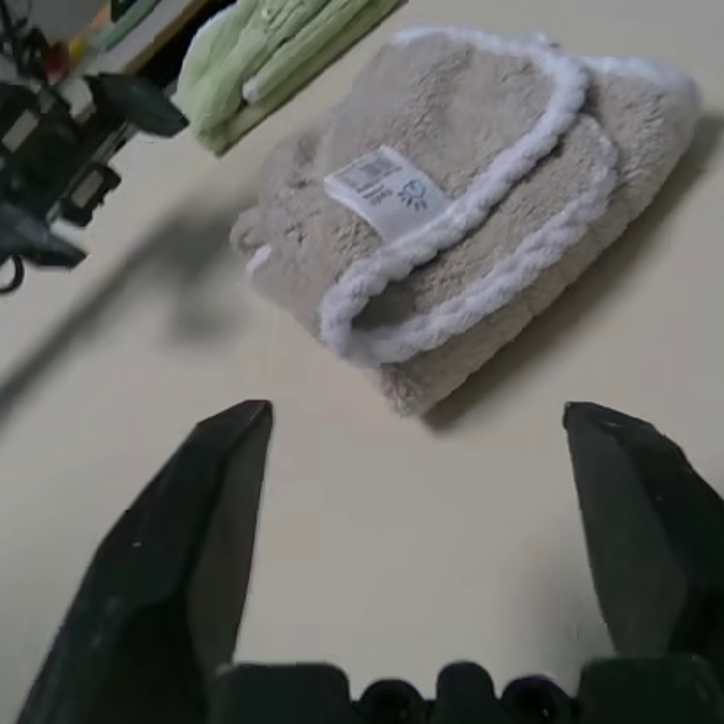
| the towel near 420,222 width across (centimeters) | 12 |
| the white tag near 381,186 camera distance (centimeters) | 21 |
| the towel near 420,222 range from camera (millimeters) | 203 |
